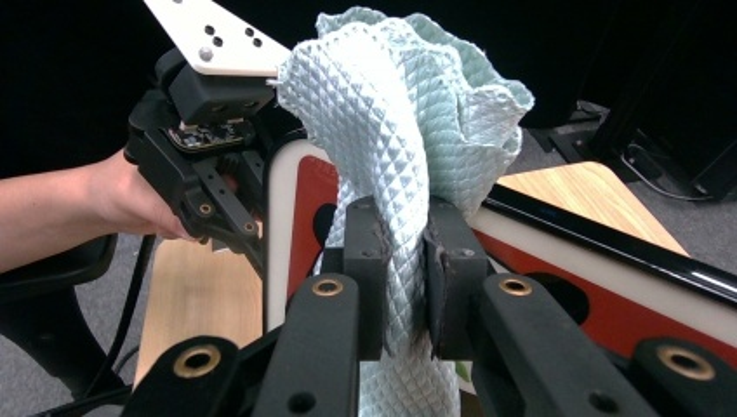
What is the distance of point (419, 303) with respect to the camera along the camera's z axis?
0.087m

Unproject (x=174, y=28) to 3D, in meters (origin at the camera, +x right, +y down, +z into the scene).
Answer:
(-0.082, -0.077, 0.160)

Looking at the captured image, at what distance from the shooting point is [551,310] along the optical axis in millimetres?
64

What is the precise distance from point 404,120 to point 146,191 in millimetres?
200

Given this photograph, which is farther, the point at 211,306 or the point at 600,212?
the point at 600,212

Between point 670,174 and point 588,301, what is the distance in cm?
158.9

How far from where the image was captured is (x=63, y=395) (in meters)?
0.928

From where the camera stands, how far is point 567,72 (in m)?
1.188

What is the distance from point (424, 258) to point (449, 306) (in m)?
0.014

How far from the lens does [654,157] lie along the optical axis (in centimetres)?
134.9

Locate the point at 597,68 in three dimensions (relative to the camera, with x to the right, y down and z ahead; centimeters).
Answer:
(77.4, -47.2, 125.2)

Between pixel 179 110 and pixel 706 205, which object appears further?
pixel 706 205

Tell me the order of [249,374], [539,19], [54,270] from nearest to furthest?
[249,374] < [54,270] < [539,19]

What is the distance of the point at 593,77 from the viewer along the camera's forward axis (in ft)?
4.201

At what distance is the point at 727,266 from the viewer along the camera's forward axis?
44.77 inches

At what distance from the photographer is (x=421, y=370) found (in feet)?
0.293

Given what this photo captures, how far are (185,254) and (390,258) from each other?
41.2 cm

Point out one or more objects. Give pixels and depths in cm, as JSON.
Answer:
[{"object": "board", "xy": [555, 252], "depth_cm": 10.0}, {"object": "cloth", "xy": [400, 122], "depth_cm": 8.1}]
